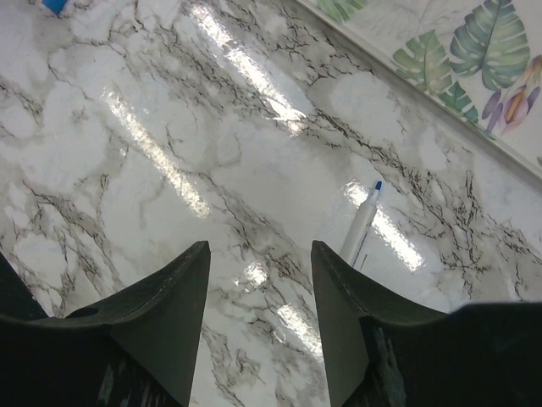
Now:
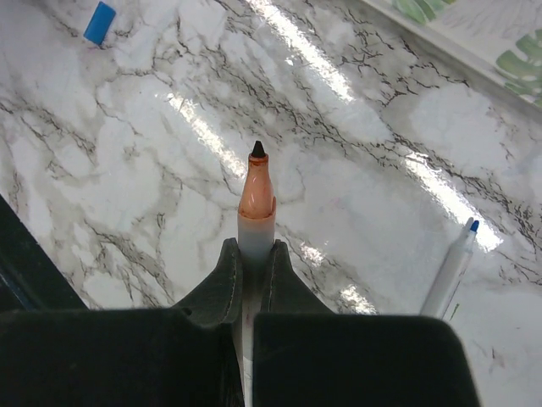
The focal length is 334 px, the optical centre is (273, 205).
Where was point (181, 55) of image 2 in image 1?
[137, 31]
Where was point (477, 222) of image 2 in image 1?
[380, 182]
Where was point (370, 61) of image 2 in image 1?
[299, 49]
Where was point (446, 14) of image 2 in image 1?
[357, 17]
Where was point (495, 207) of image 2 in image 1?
[394, 171]
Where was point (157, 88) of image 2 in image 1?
[112, 58]
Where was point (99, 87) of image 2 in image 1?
[52, 53]
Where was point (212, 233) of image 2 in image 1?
[154, 193]
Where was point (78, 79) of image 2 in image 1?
[31, 43]
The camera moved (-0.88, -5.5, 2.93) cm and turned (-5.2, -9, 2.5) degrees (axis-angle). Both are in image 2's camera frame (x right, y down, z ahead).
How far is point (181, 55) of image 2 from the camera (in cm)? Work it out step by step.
Same point in image 1: (137, 31)
Lens distortion: small
Corrected for the turn = (137, 31) rotated by (5.2, 9, -2.5) degrees = (182, 6)
Parallax in y = 6 - 55 = -49 px
Pixels from centre = 6 - 205 = -199 px
Depth = (focal length * move down - pixels from centre * move ahead) / parallax = (334 * (-5.5) - (-199) * 2.93) / (-49) = (-1837 - (-583.07)) / (-49) = -1253.93 / (-49) = 25.6 cm
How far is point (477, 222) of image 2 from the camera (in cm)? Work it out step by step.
Same point in image 1: (380, 182)
Lens distortion: small
Corrected for the turn = (380, 182) rotated by (5.2, 9, -2.5) degrees = (441, 142)
Parallax in y = 142 - 222 = -80 px
Pixels from centre = 142 - 205 = -63 px
Depth = (focal length * move down - pixels from centre * move ahead) / parallax = (334 * (-5.5) - (-63) * 2.93) / (-80) = (-1837 - (-184.59)) / (-80) = -1652.41 / (-80) = 20.7 cm
